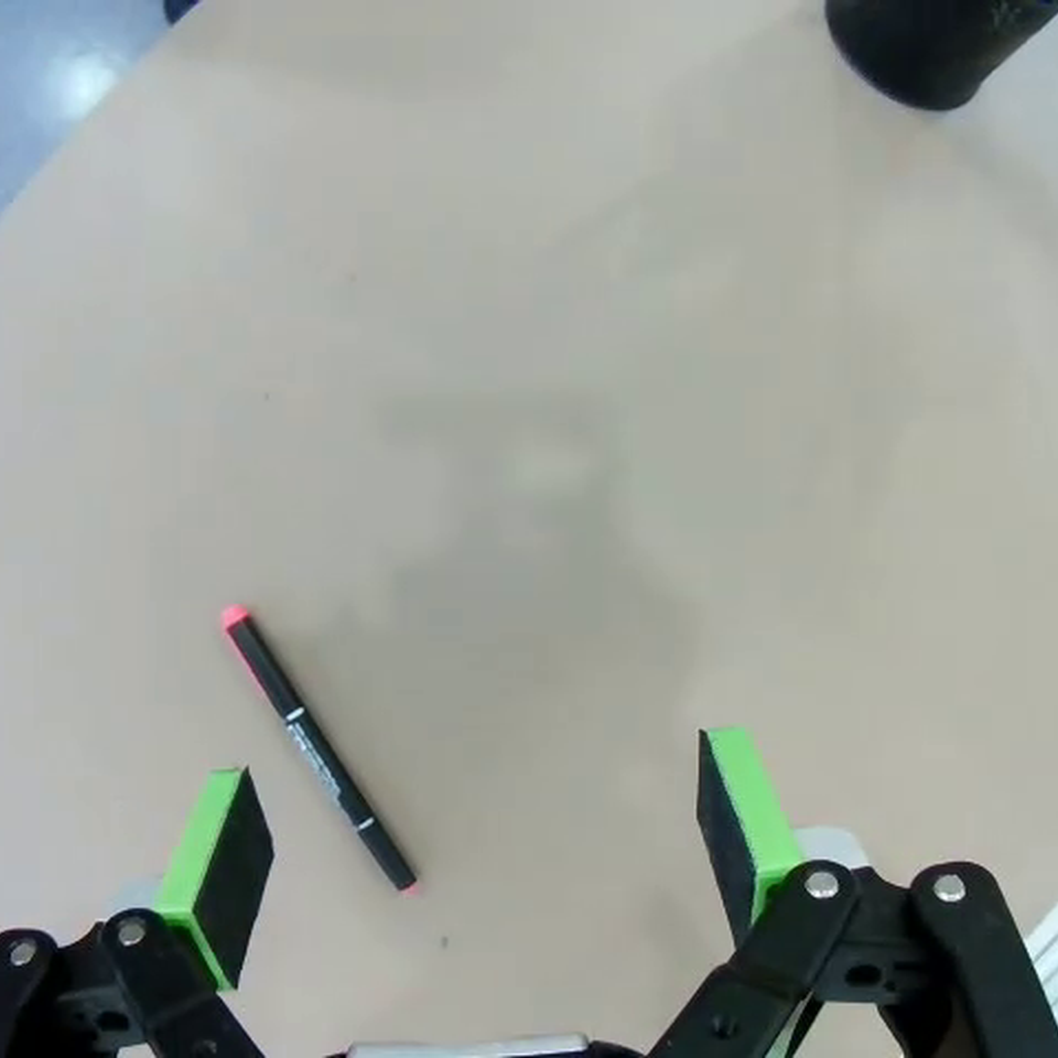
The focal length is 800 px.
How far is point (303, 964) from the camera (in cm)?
32.4
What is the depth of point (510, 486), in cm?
30.3
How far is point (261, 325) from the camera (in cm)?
30.7
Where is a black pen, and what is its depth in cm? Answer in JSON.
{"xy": [320, 752], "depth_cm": 30.7}
